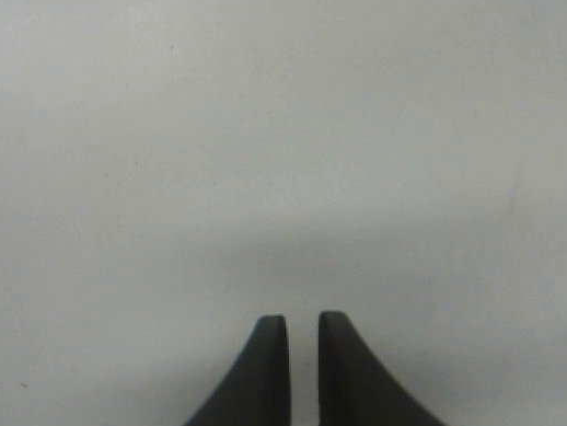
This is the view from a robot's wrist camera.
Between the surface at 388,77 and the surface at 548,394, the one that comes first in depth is the surface at 388,77.
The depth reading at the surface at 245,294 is 22.6 cm.
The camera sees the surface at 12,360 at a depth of 21.9 cm.
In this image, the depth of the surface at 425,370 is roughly 24.8 cm.
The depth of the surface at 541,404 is 26.7 cm.
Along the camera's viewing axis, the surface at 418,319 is 24.3 cm out.
